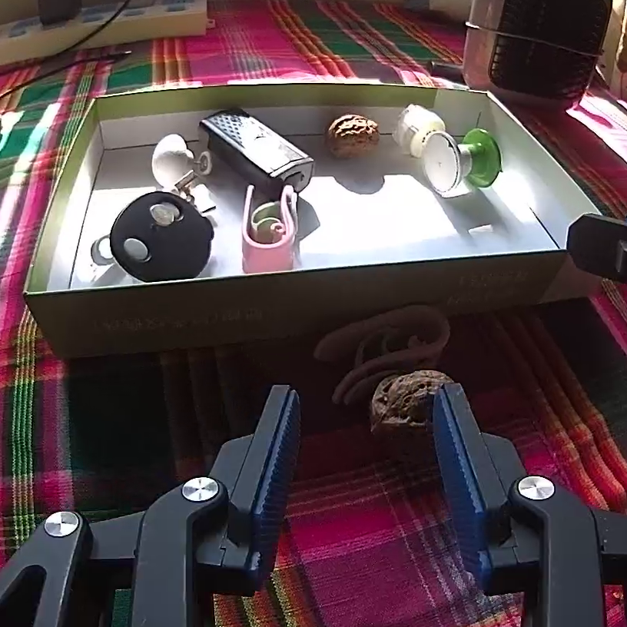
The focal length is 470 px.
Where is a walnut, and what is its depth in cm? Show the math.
Location: (350, 135)
Opposite edges: (326, 139), (379, 131)
Size in pixels = sqrt((379 - 326)^2 + (139 - 131)^2) = 54 px
Real size ≈ 2.9 cm
Distance from the camera = focal length * real size / size in pixels = 470 * 2.9 / 54 = 25.2 cm
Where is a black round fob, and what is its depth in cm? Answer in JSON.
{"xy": [158, 236], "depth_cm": 17.3}
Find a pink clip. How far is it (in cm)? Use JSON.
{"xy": [260, 257], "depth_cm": 18.1}
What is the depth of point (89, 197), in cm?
20.5
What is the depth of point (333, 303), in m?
0.163
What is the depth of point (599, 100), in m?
0.452
